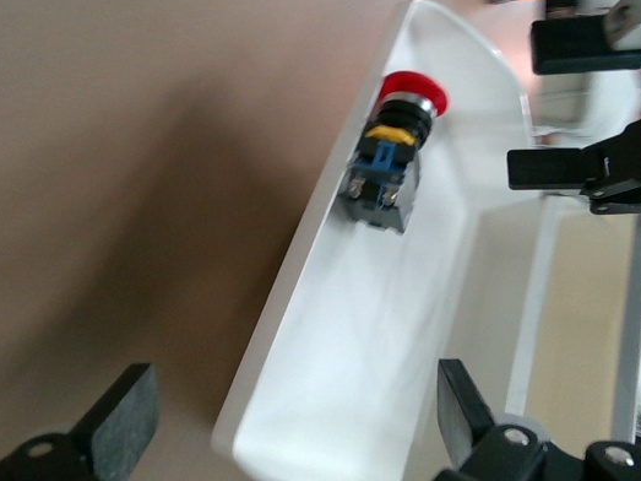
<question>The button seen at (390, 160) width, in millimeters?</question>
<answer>33 millimeters</answer>
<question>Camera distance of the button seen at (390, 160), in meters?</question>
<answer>0.253 meters</answer>
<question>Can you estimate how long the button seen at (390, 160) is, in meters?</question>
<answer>0.092 meters</answer>
